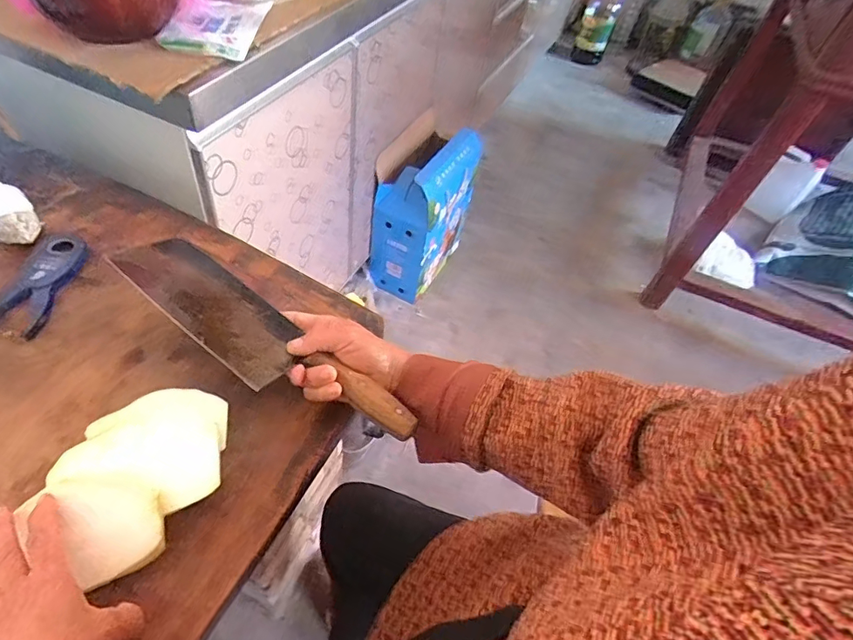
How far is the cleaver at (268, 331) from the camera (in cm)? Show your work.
Edges: (142, 246), (397, 439)
Actual size ≈ 29.3 cm
Apparent size = sqrt((397 - 142)^2 + (439 - 246)^2) = 320 px
Focal length ≈ 500 px
Depth = focal length * actual size / apparent size = 500 * 29.3 / 320 = 45.8 cm
